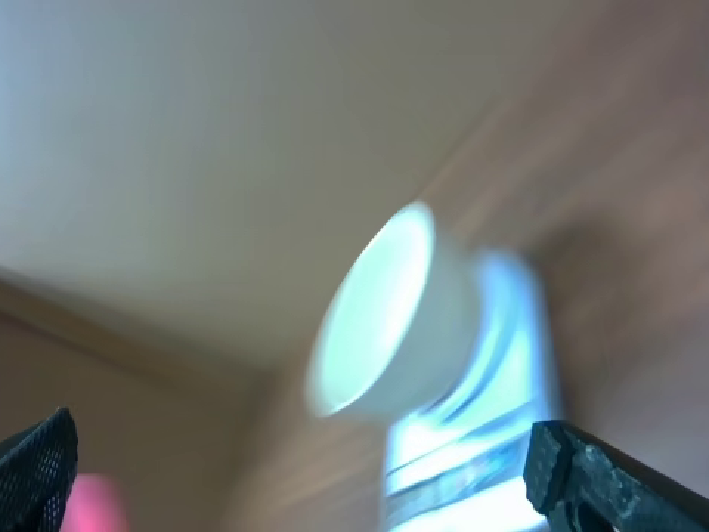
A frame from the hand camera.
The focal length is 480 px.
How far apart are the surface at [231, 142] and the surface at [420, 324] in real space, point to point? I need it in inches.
19.2
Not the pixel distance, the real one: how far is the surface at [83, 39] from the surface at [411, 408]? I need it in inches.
23.9
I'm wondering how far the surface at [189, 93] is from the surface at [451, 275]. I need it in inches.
19.1
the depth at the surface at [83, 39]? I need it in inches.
23.1
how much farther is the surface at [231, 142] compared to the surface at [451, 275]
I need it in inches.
14.4
